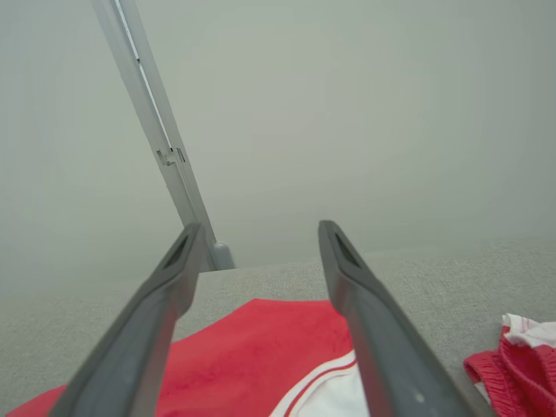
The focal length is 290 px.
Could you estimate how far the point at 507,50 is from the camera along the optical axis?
1.675 feet

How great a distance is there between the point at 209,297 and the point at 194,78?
421mm

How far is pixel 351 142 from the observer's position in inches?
23.48

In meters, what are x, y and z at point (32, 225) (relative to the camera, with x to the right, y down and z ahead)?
(-0.692, 0.047, 0.730)

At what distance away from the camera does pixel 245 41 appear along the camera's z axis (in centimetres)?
51.6

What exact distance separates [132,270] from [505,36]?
3.210ft

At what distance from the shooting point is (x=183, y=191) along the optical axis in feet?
2.192

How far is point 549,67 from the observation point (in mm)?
520

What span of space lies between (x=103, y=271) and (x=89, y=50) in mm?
590

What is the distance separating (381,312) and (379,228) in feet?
2.118

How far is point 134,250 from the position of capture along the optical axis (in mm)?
754

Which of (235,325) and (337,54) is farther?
(337,54)

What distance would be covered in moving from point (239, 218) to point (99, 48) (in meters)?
0.461

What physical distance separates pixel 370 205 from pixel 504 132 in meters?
0.281

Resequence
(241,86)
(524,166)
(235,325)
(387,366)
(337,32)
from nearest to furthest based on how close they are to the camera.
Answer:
(387,366) → (235,325) → (337,32) → (241,86) → (524,166)

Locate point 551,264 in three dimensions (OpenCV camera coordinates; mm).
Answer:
(311, 64, 342)

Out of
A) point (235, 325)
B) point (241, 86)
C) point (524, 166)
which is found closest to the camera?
point (235, 325)

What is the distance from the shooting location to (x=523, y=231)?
66.6 cm

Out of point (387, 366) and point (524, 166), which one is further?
point (524, 166)

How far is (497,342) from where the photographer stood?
0.860 feet

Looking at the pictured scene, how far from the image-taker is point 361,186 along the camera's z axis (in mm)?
641

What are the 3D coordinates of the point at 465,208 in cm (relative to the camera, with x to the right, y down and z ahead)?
(40.5, 0.1, 65.4)

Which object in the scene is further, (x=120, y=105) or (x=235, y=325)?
(x=120, y=105)
